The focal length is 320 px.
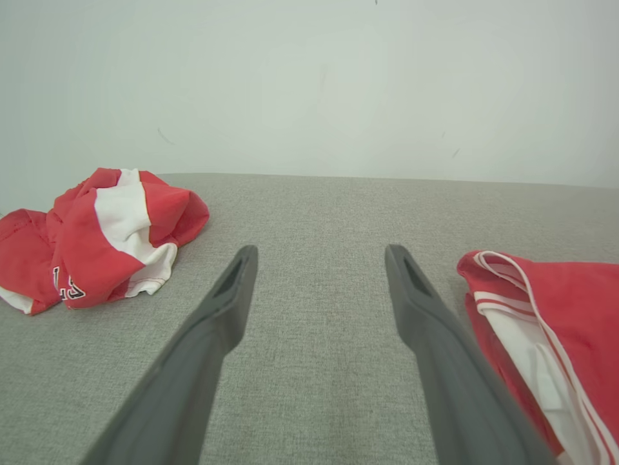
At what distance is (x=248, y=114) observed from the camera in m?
0.61

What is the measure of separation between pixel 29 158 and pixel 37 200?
10.2 centimetres

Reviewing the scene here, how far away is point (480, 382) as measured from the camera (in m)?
0.06

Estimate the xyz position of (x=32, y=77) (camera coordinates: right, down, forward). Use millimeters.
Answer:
(-534, -300, 596)

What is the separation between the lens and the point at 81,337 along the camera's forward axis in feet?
0.72

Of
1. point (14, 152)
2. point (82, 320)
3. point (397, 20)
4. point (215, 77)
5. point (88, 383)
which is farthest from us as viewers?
point (14, 152)

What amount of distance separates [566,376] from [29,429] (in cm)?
30.7

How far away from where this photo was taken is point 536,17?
0.50 m

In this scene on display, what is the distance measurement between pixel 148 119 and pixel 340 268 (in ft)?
1.81

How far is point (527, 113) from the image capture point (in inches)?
22.57

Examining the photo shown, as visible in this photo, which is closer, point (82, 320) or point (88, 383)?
point (88, 383)

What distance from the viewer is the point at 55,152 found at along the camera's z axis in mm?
664

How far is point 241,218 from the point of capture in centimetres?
34.9

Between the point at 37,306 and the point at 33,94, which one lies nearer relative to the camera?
the point at 37,306

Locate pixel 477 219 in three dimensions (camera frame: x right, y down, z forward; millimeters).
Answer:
(187, -15, 342)

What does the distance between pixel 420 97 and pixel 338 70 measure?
0.16 metres

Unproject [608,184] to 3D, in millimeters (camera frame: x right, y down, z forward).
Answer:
(631, -103, 624)

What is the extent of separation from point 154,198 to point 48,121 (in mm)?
578

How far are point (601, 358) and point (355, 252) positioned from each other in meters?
0.18

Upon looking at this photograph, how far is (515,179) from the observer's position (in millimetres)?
633

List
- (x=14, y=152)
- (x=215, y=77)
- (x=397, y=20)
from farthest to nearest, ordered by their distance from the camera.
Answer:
(x=14, y=152) > (x=215, y=77) > (x=397, y=20)

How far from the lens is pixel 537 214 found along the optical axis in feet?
1.17
